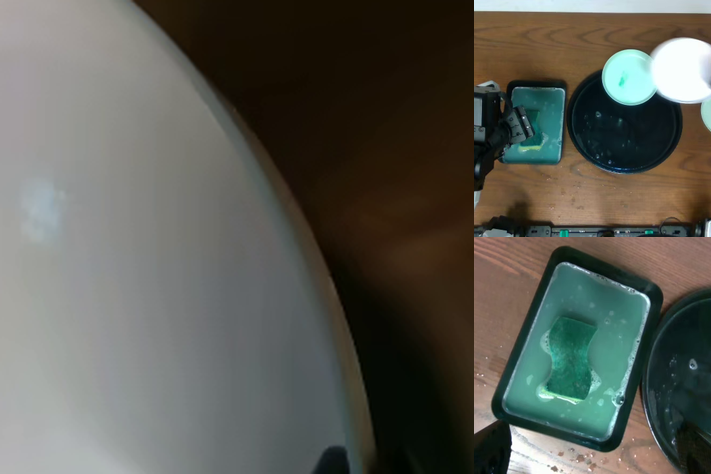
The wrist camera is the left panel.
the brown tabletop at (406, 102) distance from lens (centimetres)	31
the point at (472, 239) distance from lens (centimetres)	29
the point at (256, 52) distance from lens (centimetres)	35
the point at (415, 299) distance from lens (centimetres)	30
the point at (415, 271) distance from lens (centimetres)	30
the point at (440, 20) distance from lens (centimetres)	30
